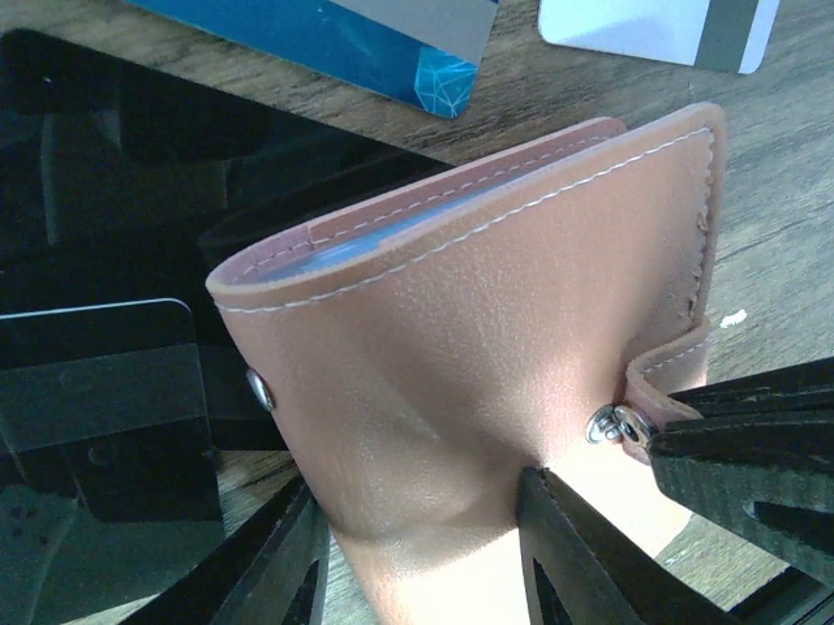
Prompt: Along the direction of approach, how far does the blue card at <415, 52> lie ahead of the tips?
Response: 0.9 centimeters

